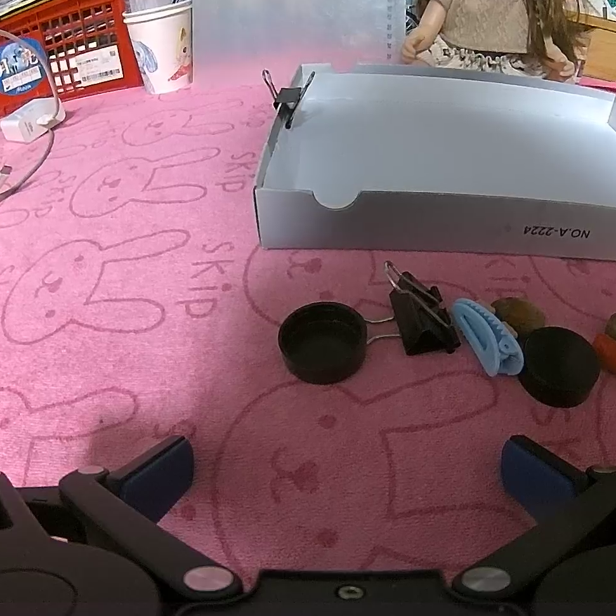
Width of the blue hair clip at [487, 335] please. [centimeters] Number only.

1.5

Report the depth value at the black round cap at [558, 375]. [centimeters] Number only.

16.7

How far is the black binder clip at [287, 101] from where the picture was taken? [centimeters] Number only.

29.1

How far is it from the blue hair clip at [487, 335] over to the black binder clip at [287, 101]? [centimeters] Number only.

21.6

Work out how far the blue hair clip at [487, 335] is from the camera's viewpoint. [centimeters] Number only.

17.5

